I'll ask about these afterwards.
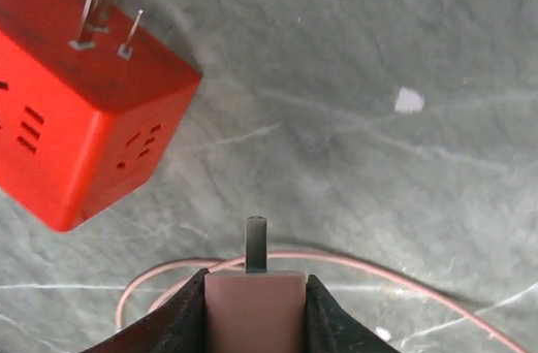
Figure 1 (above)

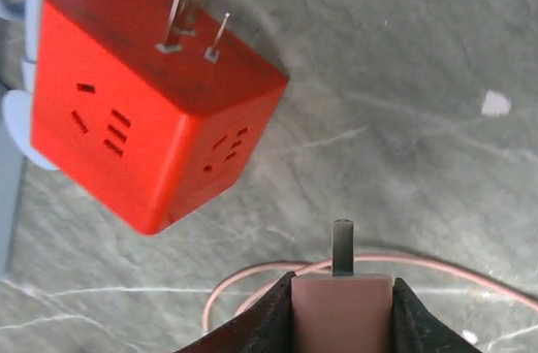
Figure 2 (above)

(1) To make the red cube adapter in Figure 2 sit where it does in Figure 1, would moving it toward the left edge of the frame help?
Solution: Yes.
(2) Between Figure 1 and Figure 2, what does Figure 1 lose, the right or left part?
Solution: Left.
